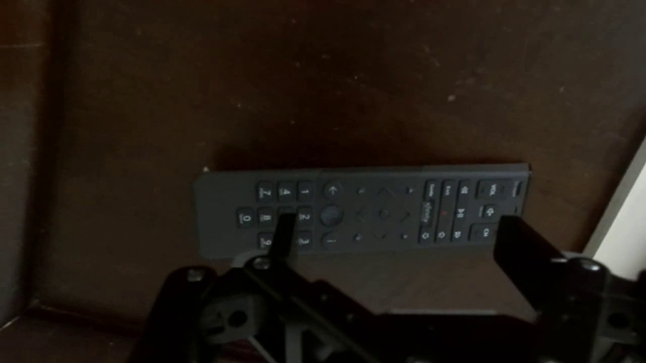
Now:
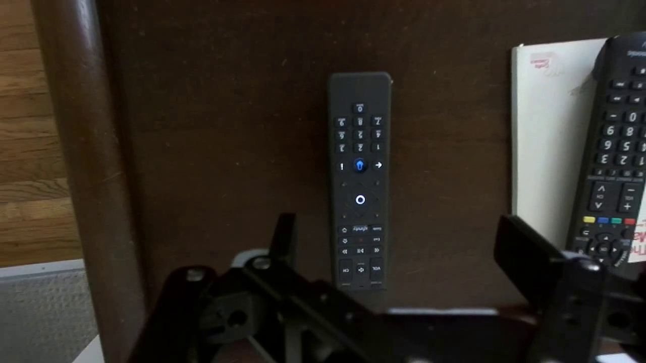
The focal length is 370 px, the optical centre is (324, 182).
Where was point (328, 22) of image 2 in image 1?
out of view
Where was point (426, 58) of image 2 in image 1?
[561, 64]
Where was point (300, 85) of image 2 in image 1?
[378, 27]
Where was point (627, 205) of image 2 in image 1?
out of view
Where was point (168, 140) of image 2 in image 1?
[141, 26]
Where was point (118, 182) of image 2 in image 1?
[33, 60]
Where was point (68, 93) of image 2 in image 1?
out of view
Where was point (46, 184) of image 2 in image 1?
out of view
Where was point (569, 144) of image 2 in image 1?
out of view
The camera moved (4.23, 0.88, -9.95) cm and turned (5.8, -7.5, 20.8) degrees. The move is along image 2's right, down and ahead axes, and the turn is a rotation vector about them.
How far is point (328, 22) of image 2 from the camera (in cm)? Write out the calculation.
In image 1: out of view, so can't triangulate
Estimated depth ≈ 27.3 cm
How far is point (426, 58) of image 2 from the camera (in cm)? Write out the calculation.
In image 1: (561, 64)
Lens distortion: small
Corrected for the turn = (561, 64) rotated by (-5.8, 7.5, -20.8) degrees = (567, 7)
Disparity in x = 567 - 426 = 141 px
Pixels from centre = 567 - 324 = 243 px
Depth = (focal length × move right - pixels from centre × move ahead) / disparity = (370 × 4.23 - 243 × (-9.95)) / 141 = (1565.1 - (-2417.85)) / 141 = 3982.95 / 141 = 28.2 cm
